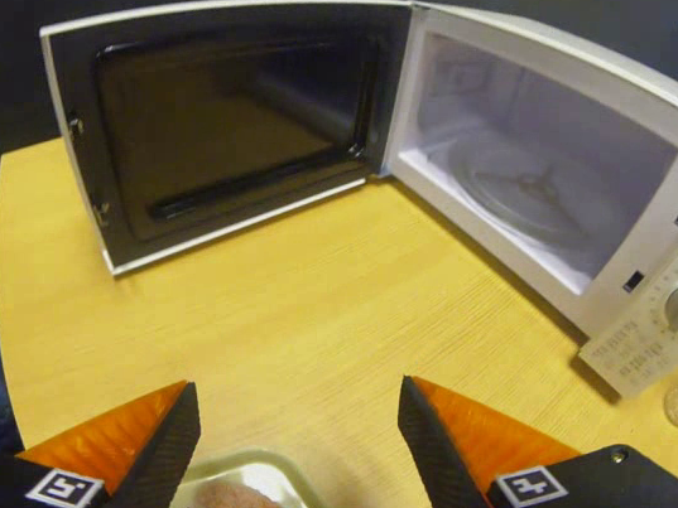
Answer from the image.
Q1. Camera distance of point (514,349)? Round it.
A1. 14 inches

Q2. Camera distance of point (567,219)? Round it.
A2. 16 inches

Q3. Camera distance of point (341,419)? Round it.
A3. 11 inches

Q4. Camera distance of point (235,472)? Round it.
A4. 9 inches

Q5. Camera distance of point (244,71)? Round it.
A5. 11 inches

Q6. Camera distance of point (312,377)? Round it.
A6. 12 inches

